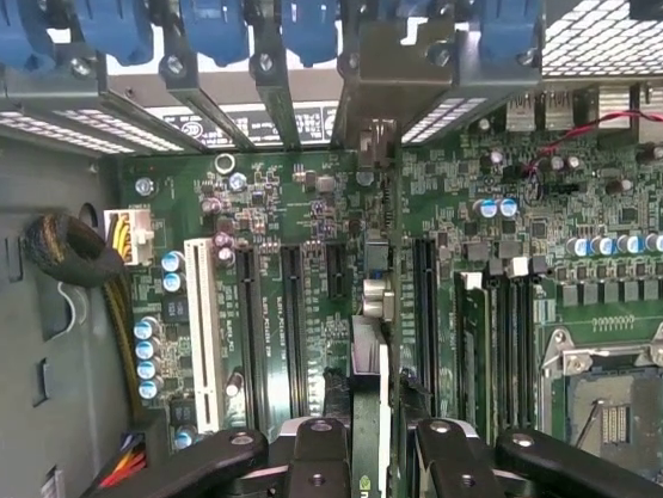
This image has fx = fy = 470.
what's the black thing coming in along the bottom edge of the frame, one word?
Gripper

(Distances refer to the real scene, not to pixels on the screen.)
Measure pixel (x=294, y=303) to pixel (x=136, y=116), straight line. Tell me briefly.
As the crow flies, pixel (x=294, y=303) to pixel (x=136, y=116) is 113 millimeters.

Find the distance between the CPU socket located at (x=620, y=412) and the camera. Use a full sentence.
The scene depth at the CPU socket located at (x=620, y=412) is 229 millimeters.

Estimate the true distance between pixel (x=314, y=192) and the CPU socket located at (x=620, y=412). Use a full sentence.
From pixel (x=314, y=192) to the CPU socket located at (x=620, y=412) it is 188 millimeters.

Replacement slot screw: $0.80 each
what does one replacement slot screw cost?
A replacement slot screw costs $0.80.

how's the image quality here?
Bright, slightly soft and grainy

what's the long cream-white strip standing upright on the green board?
It's an expansion slot, the PCI type.

